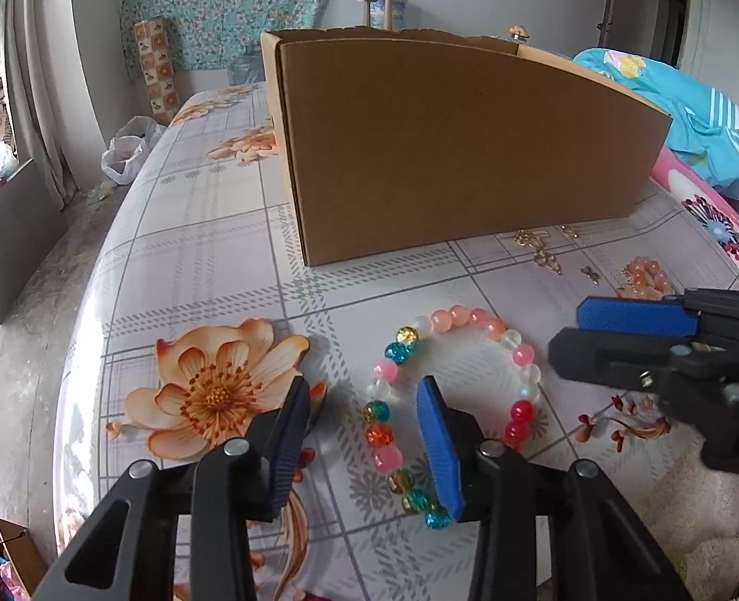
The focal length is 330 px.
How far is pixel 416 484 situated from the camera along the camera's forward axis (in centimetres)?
10.4

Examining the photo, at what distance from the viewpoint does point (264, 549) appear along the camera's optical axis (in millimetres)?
84

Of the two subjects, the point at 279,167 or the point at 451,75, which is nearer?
the point at 451,75

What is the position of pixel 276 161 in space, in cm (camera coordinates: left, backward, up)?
(7.8, -25.2, 11.8)

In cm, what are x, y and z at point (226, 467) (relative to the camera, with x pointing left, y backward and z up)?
(3.3, -6.3, -3.9)

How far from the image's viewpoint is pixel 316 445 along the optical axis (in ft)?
0.369

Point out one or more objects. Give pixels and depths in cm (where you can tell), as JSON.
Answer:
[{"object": "floral tablecloth", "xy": [210, 248], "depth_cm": 17.8}, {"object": "multicoloured bead bracelet", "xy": [452, 376]}, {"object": "cardboard box", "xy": [465, 147], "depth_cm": 13.5}]

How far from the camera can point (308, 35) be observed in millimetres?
188

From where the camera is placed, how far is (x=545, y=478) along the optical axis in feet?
0.208

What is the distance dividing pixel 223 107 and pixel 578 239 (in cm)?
47.5

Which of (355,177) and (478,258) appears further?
(478,258)

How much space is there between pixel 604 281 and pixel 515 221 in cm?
7.4

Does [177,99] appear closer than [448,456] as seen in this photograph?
No

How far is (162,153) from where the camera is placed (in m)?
0.283

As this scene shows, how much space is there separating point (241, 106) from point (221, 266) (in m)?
0.350

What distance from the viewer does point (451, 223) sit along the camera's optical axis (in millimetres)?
172

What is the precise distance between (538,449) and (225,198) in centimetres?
24.4

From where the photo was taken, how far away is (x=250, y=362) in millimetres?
133
